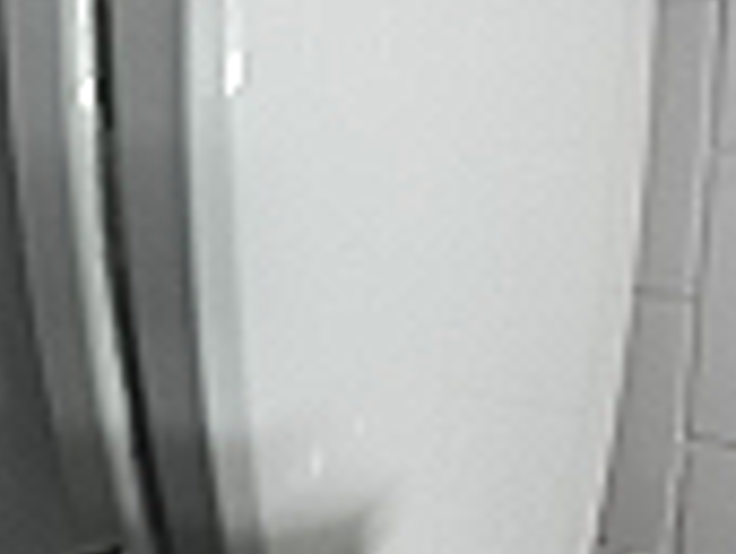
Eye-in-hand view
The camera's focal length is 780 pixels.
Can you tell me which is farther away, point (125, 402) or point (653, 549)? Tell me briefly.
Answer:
Probably point (653, 549).
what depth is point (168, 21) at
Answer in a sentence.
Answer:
I'd estimate 10.5 centimetres.
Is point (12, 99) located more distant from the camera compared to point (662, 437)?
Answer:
No
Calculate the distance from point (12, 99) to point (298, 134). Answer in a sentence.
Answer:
It comes to 4.5 centimetres.
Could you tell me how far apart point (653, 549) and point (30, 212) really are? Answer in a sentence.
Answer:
I get 52.2 centimetres.
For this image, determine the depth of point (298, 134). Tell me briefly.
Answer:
Maybe 12.7 centimetres.
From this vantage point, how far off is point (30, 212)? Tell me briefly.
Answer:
Roughly 11.3 centimetres from the viewpoint.
